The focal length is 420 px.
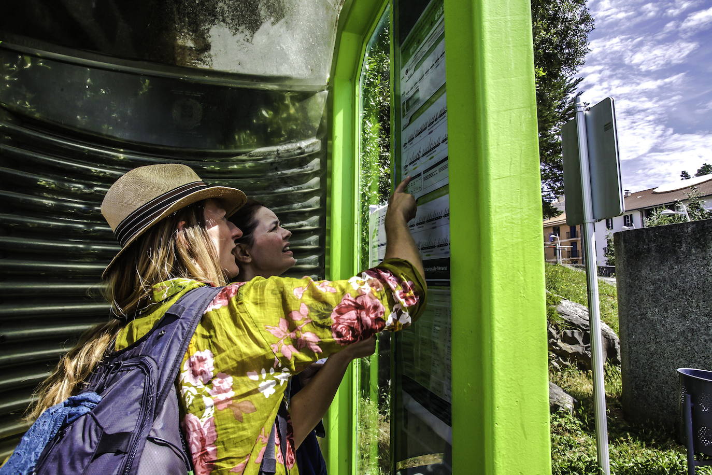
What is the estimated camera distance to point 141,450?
0.78 metres

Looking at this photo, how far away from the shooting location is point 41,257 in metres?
1.93

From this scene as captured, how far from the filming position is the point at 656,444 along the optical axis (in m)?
4.11

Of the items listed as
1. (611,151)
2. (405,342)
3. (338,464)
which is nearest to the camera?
(405,342)

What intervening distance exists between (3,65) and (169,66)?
0.69 meters

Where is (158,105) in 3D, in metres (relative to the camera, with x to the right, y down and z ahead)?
(-1.03, -0.69, 2.18)

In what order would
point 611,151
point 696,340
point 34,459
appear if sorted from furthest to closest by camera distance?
point 696,340, point 611,151, point 34,459

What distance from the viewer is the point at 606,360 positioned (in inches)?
254

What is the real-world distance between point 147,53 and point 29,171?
2.66 ft

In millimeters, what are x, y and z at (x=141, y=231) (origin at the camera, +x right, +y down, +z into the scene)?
(-570, -16, 1107)

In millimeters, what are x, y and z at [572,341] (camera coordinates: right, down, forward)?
(3323, 1592, 6375)

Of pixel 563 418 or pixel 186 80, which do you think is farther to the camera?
pixel 563 418

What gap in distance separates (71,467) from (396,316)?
682mm

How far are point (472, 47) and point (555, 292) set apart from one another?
8220 mm

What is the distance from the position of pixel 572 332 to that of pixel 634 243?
214 centimetres

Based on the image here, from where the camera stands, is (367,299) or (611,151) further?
(611,151)

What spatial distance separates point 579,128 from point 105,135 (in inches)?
110

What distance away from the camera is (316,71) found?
7.73 ft

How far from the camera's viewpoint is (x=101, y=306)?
2070 millimetres

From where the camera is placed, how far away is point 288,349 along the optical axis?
897mm

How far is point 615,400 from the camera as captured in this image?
529 cm

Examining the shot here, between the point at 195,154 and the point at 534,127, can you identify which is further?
the point at 195,154

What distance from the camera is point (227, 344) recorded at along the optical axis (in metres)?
0.89
